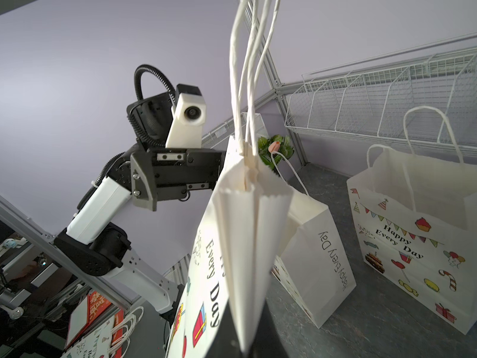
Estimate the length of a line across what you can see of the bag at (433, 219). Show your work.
Actual size ≈ 29.9 cm
Opposite edges: (388, 279), (475, 165)
Size in pixels = √((475 - 388)² + (279 - 165)²) = 143 px
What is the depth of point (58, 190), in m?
0.664
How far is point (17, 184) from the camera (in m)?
0.617
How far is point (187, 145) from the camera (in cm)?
27.1
